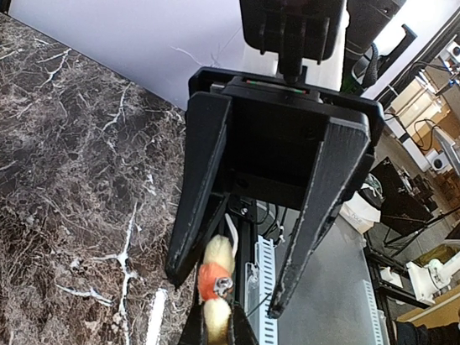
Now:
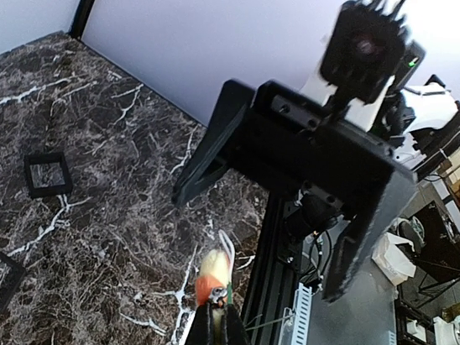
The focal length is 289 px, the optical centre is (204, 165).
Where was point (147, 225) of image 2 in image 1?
[79, 184]
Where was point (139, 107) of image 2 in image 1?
[67, 70]
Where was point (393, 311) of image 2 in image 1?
[364, 260]
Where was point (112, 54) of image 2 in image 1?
[38, 24]
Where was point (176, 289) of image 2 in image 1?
[118, 251]
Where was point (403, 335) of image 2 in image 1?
[379, 282]
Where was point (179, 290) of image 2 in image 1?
[121, 252]
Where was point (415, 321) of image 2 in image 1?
[389, 268]
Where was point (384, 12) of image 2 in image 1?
moved
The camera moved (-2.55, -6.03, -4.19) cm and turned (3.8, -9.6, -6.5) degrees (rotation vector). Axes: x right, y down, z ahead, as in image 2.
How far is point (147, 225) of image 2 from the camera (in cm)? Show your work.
Same point in image 1: (79, 184)
Lens distortion: too large to triangulate
Depth ≈ 46.3 cm
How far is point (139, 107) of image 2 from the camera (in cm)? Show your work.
Same point in image 1: (67, 70)
Lens distortion: too large to triangulate
Depth ≈ 63.6 cm
